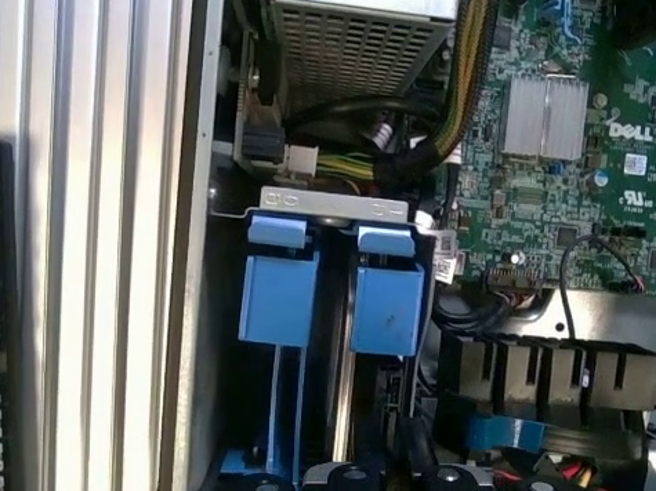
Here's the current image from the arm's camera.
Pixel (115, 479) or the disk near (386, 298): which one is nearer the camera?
the disk near (386, 298)
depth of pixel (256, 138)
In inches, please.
7.0 in
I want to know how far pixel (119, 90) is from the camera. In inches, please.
12.5 in
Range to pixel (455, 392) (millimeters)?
235 mm
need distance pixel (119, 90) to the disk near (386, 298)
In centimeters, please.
23.0 cm
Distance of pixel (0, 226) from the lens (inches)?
11.8 in
